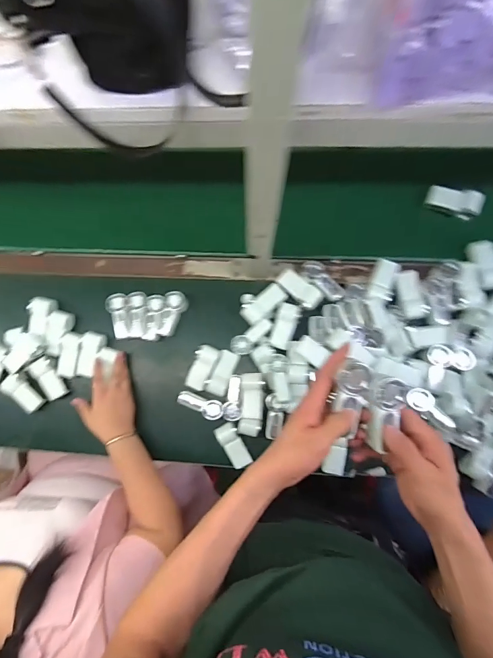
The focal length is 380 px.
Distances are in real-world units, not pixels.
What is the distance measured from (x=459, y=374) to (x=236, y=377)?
43.3cm

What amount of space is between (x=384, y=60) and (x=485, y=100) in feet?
0.354

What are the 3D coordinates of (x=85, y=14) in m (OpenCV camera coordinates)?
(-0.127, -0.242, 0.318)

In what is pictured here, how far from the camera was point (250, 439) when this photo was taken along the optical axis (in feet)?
2.469

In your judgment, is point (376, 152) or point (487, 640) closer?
point (487, 640)

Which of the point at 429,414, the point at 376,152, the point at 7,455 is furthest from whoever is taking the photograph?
the point at 7,455

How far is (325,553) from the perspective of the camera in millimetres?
465

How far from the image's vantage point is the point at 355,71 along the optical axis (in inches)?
14.44

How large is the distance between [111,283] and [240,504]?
1.943ft

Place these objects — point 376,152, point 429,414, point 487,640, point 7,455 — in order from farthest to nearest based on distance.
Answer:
point 7,455 → point 376,152 → point 429,414 → point 487,640

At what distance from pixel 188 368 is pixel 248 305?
0.180m

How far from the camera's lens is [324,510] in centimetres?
68.7

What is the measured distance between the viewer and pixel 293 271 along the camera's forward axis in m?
0.797

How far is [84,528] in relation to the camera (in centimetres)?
59.3

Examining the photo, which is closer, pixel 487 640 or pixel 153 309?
pixel 487 640

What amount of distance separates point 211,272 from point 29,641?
0.700 metres

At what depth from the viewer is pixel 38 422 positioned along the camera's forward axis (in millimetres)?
776

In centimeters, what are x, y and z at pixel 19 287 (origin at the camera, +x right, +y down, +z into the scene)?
(-51.0, -9.0, 82.2)

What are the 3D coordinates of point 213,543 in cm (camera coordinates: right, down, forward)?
(-3.8, 24.2, 39.6)

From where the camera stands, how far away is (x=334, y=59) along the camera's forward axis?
36.5cm

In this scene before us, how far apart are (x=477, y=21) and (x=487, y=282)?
1.791 feet

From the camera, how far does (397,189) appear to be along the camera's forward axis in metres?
0.922
